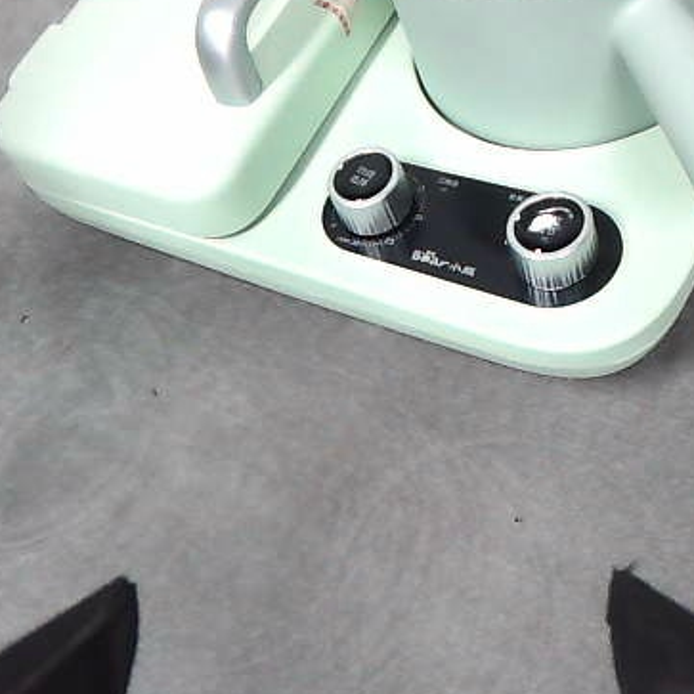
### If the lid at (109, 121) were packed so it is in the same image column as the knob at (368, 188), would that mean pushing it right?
Yes.

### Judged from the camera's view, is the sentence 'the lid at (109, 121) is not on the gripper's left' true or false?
False.

